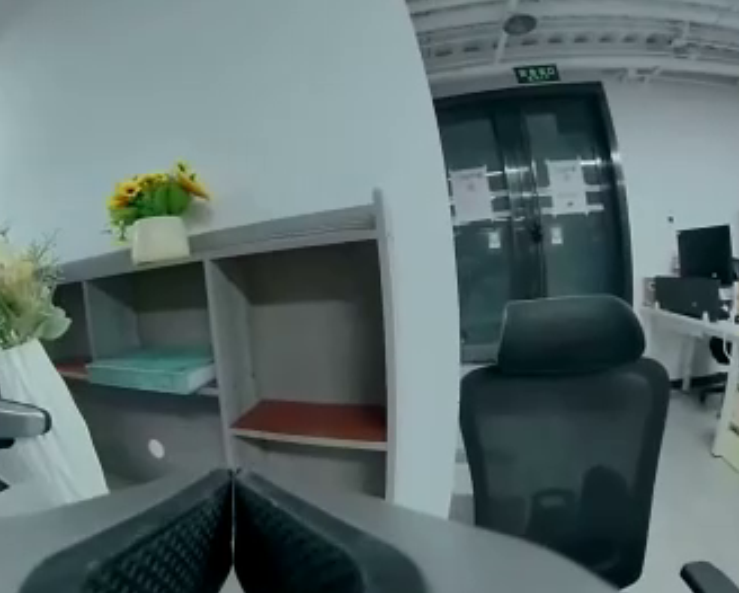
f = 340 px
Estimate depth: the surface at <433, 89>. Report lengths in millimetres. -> It's about 2796 millimetres away.
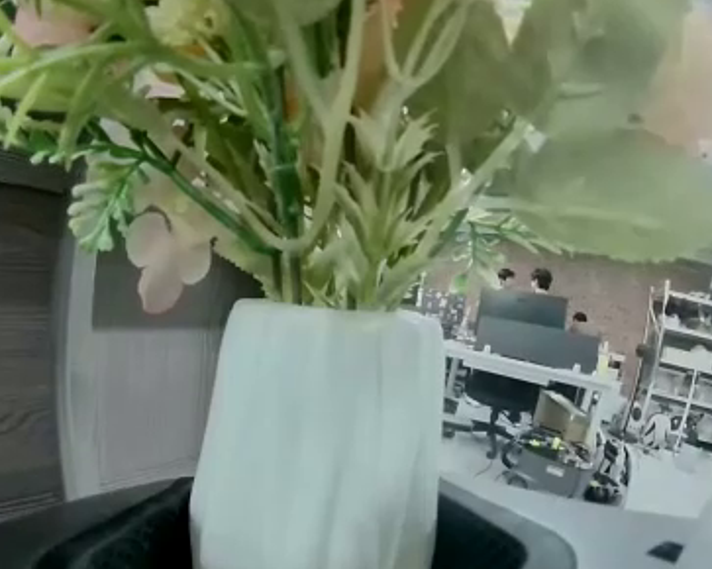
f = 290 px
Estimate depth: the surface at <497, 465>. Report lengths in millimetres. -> It's about 1670 millimetres away.
